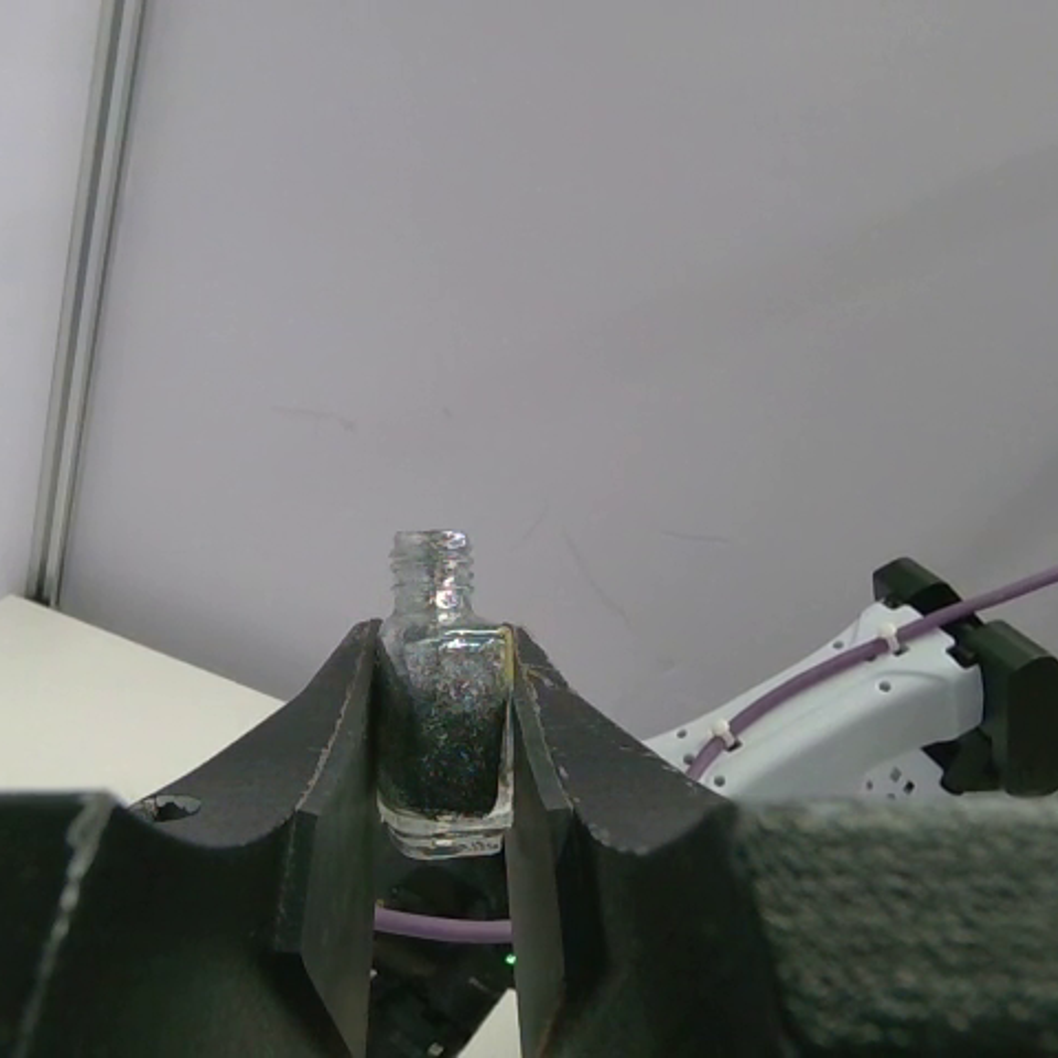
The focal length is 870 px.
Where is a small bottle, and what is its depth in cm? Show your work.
Pixel: (444, 666)
Endpoints: (443, 532), (443, 856)
Span in pixels = 856 - 532 = 324 px
True span: about 4.9 cm
Distance = focal length * true span / span in pixels = 870 * 4.9 / 324 = 13.2 cm
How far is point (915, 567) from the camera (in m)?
0.47
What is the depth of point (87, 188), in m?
0.78
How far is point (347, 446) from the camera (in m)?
0.84
